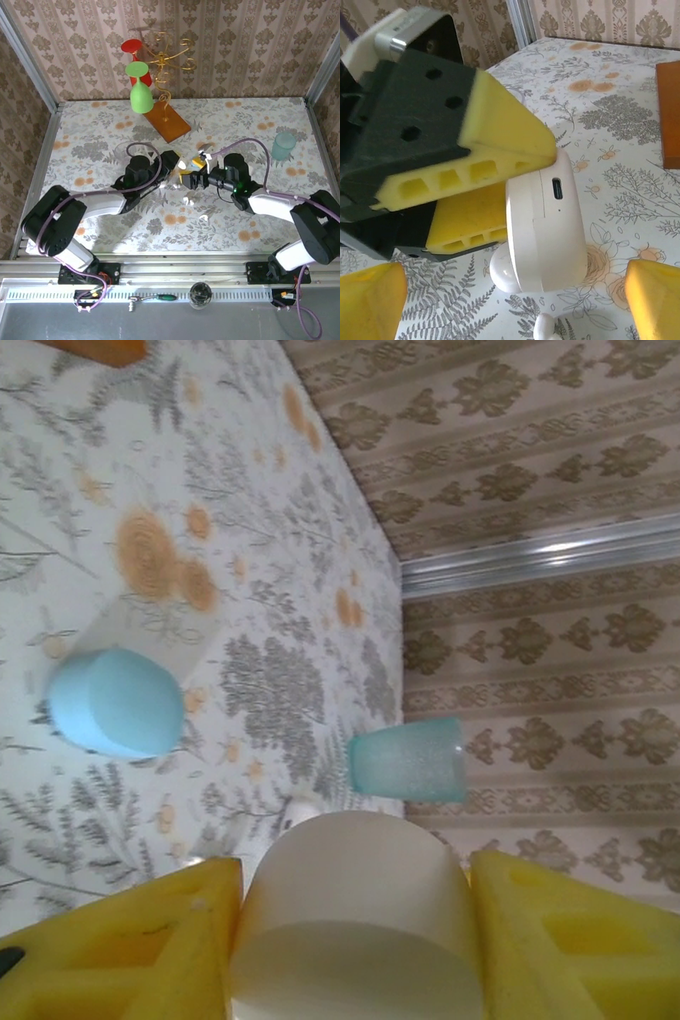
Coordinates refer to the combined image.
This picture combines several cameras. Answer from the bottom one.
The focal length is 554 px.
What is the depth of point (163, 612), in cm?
28.4
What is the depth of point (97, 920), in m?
0.068
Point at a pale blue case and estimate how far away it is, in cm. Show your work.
Position in the image: (115, 702)
Opposite edges: (47, 703), (181, 703)
Size in pixels = 181 - 47 = 134 px
Real size ≈ 5.6 cm
Depth = focal length × real size / size in pixels = 554 × 5.6 / 134 = 23.2 cm
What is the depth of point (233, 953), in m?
0.077
